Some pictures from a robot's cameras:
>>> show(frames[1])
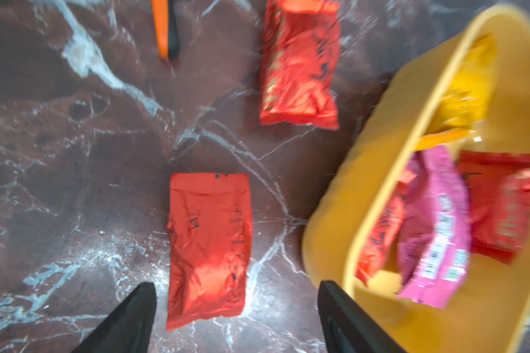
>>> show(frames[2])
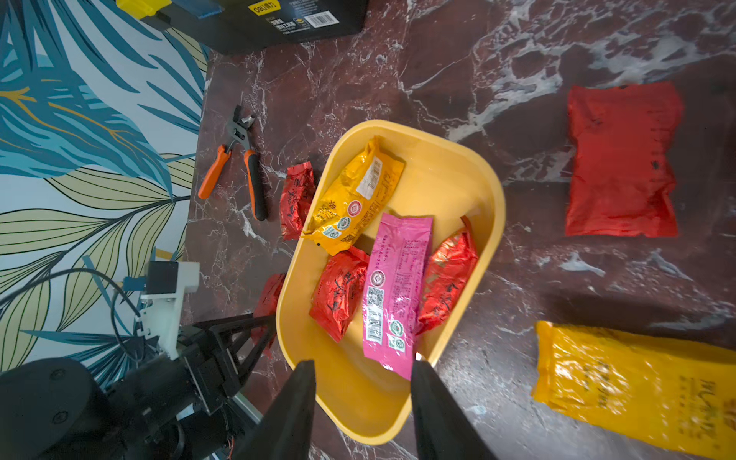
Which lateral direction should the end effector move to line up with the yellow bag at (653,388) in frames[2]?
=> right
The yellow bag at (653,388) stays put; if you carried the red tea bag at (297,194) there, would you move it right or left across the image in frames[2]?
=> right
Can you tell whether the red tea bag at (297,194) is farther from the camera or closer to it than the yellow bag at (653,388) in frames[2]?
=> farther
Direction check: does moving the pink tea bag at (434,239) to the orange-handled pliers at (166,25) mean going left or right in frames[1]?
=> left
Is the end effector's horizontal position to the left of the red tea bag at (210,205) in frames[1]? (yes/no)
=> no
